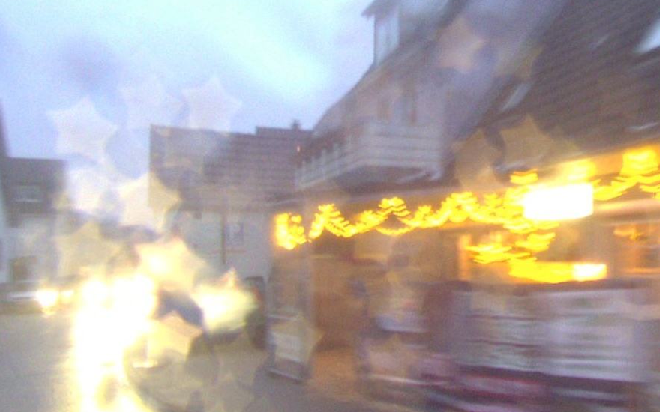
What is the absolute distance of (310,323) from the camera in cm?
1065

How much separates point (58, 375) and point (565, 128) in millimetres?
9950

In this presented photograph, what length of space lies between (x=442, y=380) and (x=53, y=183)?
204ft

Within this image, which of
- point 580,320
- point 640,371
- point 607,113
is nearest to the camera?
point 640,371

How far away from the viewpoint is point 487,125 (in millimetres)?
14993

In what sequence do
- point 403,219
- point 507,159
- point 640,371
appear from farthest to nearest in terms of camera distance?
point 403,219 > point 507,159 > point 640,371

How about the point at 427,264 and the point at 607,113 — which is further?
the point at 427,264

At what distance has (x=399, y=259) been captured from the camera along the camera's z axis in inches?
581

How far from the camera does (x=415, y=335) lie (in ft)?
26.5

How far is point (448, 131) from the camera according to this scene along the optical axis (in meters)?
15.2

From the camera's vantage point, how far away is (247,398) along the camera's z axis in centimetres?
1072

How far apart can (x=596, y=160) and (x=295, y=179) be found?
14257 mm

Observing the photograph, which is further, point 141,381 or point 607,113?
point 141,381

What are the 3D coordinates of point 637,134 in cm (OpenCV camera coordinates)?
(375, -86, 878)

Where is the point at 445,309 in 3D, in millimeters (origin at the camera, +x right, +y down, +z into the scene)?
(1219, 1060, 7752)

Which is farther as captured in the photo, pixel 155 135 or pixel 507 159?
pixel 155 135

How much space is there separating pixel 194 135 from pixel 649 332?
19.0 metres

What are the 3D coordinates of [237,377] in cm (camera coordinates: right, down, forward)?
(-153, 282, 1280)

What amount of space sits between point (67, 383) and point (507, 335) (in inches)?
351

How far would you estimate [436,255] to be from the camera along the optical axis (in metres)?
15.0

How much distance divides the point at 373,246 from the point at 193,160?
30.6 feet

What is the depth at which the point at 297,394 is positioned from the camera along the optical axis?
34.6ft

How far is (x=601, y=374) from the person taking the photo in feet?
20.1
